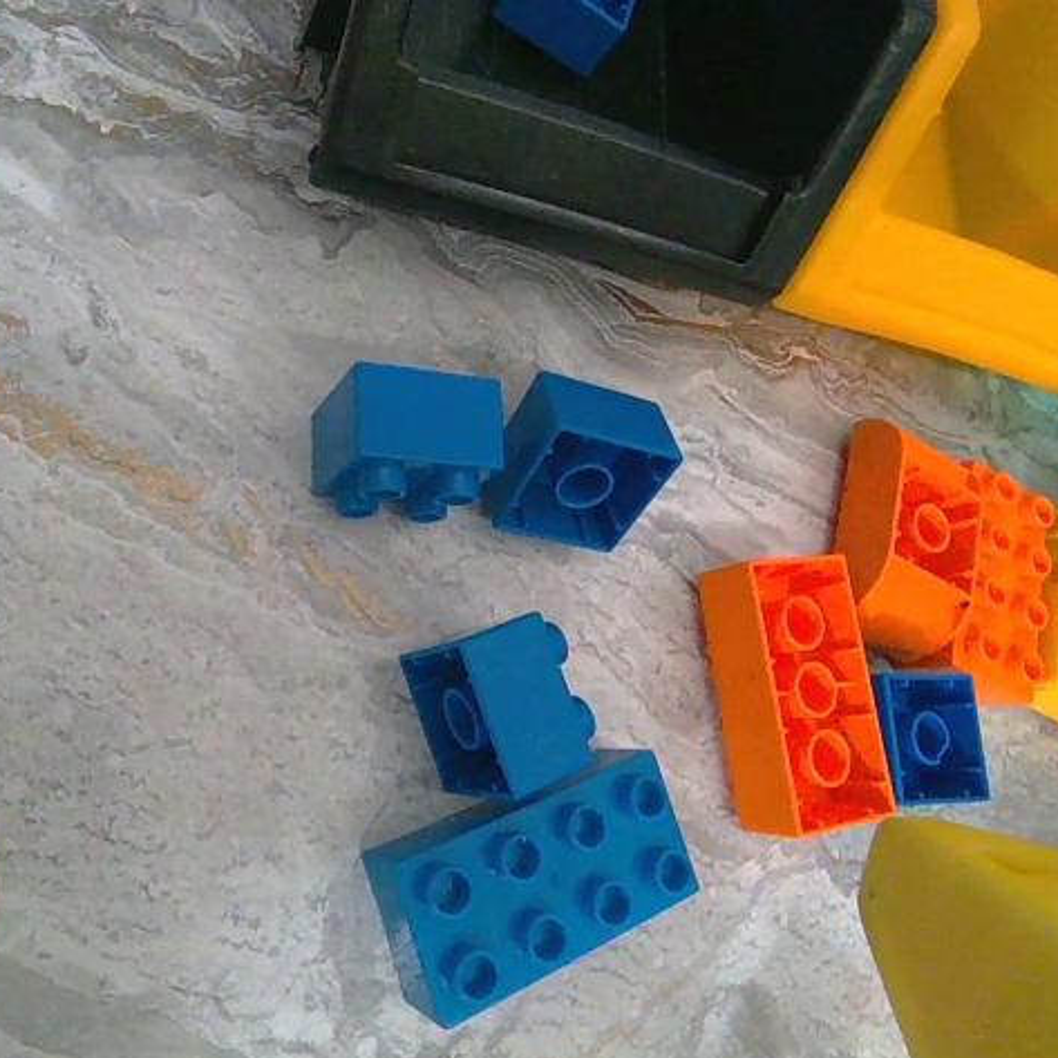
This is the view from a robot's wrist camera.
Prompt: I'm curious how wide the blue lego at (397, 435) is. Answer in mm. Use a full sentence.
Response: To grasp the blue lego at (397, 435), the gripper must open about 27 mm.

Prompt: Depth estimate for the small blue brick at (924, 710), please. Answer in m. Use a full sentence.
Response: The depth of the small blue brick at (924, 710) is 0.219 m.

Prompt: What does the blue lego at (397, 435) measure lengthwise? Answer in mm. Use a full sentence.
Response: The true length of the blue lego at (397, 435), not its pixel size, is 40 mm.

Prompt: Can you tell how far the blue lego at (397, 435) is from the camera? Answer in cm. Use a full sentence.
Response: From where the picture was taken, the blue lego at (397, 435) is about 16.9 cm away.

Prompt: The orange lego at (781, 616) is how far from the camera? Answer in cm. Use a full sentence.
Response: The orange lego at (781, 616) has a depth from the camera of 20.9 cm.

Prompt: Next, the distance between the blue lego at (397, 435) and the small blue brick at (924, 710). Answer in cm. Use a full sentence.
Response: The Euclidean distance from the blue lego at (397, 435) to the small blue brick at (924, 710) measures 15.5 cm.

